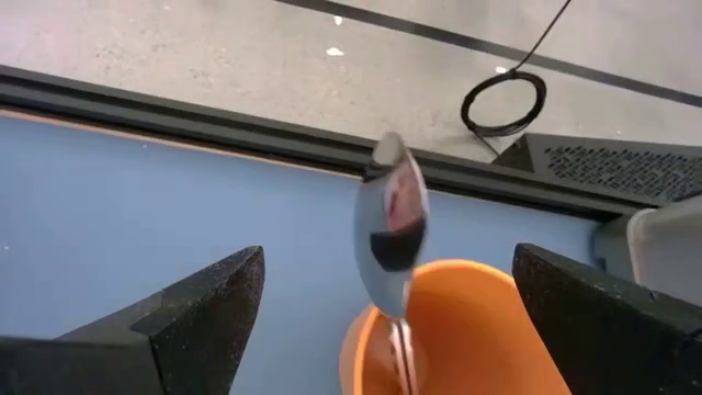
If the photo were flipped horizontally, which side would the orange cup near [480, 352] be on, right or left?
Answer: Left
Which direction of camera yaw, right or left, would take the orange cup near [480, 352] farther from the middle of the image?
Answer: Left
